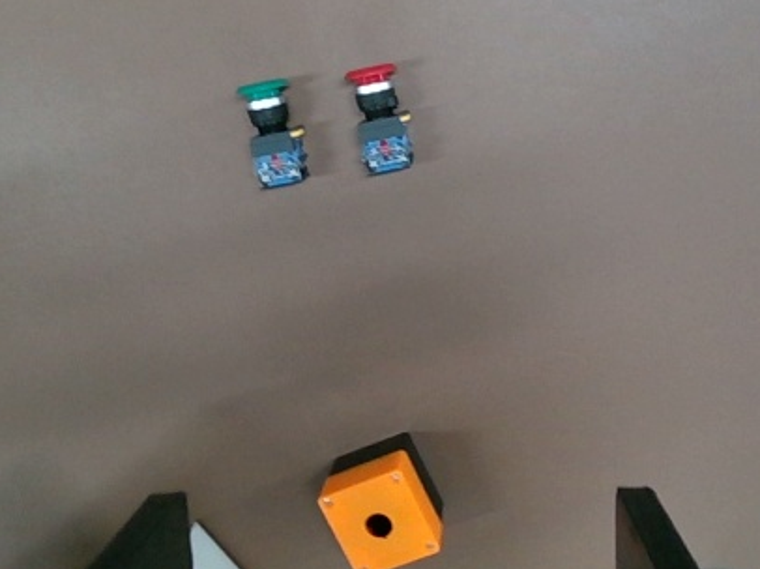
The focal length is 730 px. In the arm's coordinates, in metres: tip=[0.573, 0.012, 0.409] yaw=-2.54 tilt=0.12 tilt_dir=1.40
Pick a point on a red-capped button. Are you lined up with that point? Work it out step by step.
Red-capped button: pixel (382, 122)
Where the gripper would land: (478, 207)
Offset right in the picture: about -0.068 m
Offset up in the picture: about 0.067 m
Picture right, in the arm's axes = (cos(yaw), sin(yaw)) = (cos(-2.54), sin(-2.54)) = (-0.824, -0.566)
Picture up, in the arm's axes = (-sin(yaw), cos(yaw)) = (0.566, -0.824)
Move = offset right * picture right + offset up * picture up = -0.068 * (-0.824, -0.566) + 0.067 * (0.566, -0.824) = (0.094, -0.017) m
Target = tip + move = (0.573, 0.012) + (0.094, -0.017) = (0.667, -0.005) m
Distance to move = sqrt(0.094^2 + (-0.017)^2) = 0.096 m
Lined up (within 0.02 m)? 0.096 >= 0.02, so no
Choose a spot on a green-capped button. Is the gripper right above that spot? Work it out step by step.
Green-capped button: pixel (274, 131)
Where the gripper would land: (478, 207)
Offset right in the picture: about -0.153 m
Offset up in the picture: about 0.060 m
Picture right, in the arm's axes = (cos(yaw), sin(yaw)) = (cos(-2.54), sin(-2.54)) = (-0.824, -0.566)
Picture up, in the arm's axes = (-sin(yaw), cos(yaw)) = (0.566, -0.824)
Move = offset right * picture right + offset up * picture up = -0.153 * (-0.824, -0.566) + 0.060 * (0.566, -0.824) = (0.160, 0.037) m
Target = tip + move = (0.573, 0.012) + (0.160, 0.037) = (0.733, 0.049) m
Distance to move = sqrt(0.160^2 + 0.037^2) = 0.164 m
Lined up (within 0.02 m)? 0.164 >= 0.02, so no
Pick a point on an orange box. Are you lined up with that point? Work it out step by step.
Orange box: pixel (382, 506)
Where the gripper would land: (478, 207)
Offset right in the picture: about -0.072 m
Offset up in the picture: about -0.227 m
Picture right, in the arm's axes = (cos(yaw), sin(yaw)) = (cos(-2.54), sin(-2.54)) = (-0.824, -0.566)
Picture up, in the arm's axes = (-sin(yaw), cos(yaw)) = (0.566, -0.824)
Move = offset right * picture right + offset up * picture up = -0.072 * (-0.824, -0.566) + (-0.227) * (0.566, -0.824) = (-0.069, 0.228) m
Target = tip + move = (0.573, 0.012) + (-0.069, 0.228) = (0.504, 0.240) m
Distance to move = sqrt((-0.069)^2 + 0.228^2) = 0.238 m
Lined up (within 0.02 m)? 0.238 >= 0.02, so no
